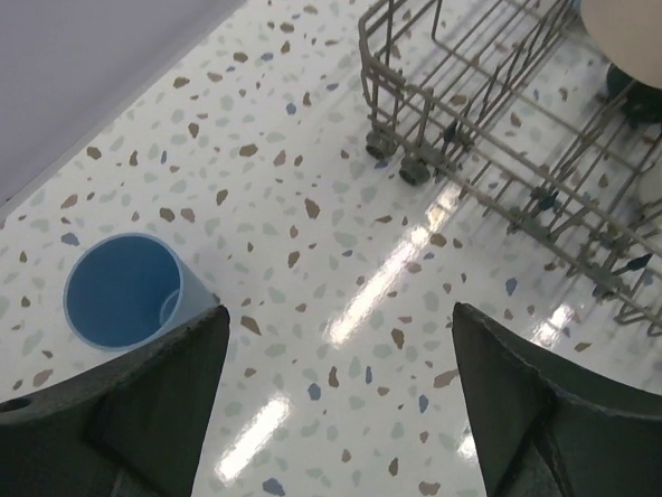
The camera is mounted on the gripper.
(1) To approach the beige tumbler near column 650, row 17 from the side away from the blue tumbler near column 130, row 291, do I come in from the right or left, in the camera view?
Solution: right
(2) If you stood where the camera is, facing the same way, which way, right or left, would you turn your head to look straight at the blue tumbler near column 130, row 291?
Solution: left
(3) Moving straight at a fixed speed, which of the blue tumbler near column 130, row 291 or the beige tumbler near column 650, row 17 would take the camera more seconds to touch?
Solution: the blue tumbler
